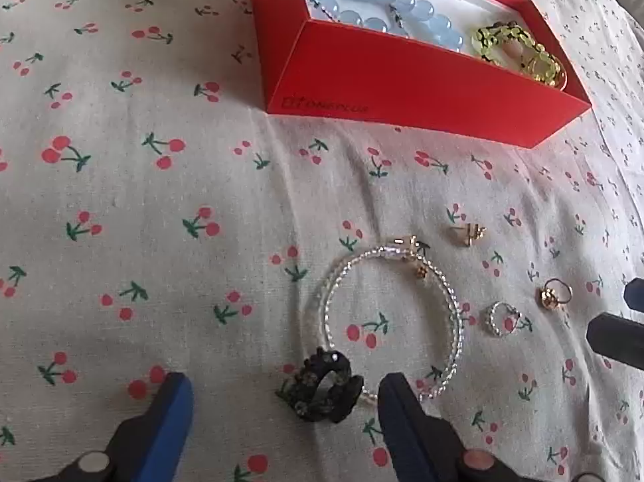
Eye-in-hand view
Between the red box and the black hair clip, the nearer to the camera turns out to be the black hair clip.
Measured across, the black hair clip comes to 2.2 centimetres.
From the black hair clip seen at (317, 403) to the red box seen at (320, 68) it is 12.2 centimetres.
